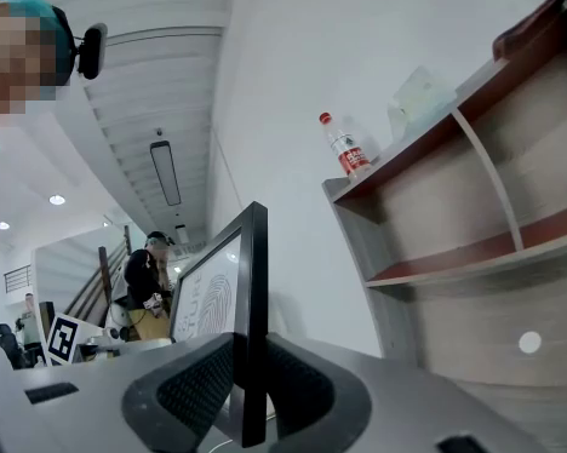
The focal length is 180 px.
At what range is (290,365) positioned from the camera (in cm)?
7.4

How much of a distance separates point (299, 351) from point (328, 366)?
0.056 feet

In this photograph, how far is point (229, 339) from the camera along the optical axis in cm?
8.5

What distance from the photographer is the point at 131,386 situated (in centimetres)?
3.2

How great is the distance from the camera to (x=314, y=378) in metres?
0.06

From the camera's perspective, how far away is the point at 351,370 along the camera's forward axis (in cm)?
5.9

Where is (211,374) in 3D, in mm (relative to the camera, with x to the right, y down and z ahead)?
(-32, 71, 66)

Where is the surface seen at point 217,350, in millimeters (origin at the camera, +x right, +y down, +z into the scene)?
(-30, 61, 73)

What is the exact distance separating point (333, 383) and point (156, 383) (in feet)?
0.20

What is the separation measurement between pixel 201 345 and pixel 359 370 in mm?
70

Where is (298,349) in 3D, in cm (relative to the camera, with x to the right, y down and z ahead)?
(0.9, 5.8, 7.8)

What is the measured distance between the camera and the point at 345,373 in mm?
57

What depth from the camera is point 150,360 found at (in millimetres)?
50

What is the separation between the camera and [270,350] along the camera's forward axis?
8.7 cm

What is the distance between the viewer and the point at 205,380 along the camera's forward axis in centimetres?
6.1
